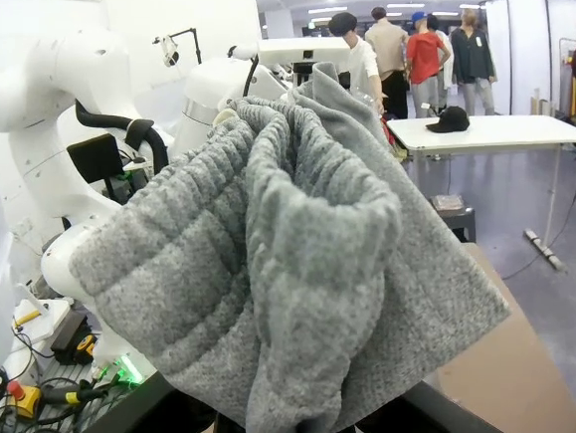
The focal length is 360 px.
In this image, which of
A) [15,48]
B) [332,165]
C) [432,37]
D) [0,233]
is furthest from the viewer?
[432,37]

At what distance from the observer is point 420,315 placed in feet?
0.263

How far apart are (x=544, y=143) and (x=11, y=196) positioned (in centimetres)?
359.7

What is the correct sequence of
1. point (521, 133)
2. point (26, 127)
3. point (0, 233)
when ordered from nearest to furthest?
point (26, 127) → point (0, 233) → point (521, 133)

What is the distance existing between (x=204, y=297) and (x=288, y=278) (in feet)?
0.092

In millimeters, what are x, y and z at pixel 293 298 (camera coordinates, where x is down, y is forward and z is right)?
(16, 70, 1)

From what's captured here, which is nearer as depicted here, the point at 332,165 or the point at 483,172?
the point at 332,165

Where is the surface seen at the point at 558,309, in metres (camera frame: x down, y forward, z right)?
(0.498, 1.512, 1.455)

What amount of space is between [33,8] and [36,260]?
229.0cm

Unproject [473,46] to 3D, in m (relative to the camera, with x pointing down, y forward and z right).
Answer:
(-1.961, 3.450, 2.118)

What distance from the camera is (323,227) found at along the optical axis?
6.8 cm

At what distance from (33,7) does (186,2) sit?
1.690m

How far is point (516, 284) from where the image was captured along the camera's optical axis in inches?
69.91

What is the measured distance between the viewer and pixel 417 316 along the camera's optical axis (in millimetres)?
80

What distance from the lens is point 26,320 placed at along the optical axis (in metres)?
0.848

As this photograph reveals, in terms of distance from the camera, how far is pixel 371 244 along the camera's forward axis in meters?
0.067

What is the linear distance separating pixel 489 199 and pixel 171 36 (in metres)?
2.825

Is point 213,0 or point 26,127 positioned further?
point 213,0

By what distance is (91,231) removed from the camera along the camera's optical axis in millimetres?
619

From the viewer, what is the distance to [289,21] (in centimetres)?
541.9

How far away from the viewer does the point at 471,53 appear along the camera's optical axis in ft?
11.428

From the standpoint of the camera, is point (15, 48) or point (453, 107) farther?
point (15, 48)

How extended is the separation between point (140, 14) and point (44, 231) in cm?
257.5
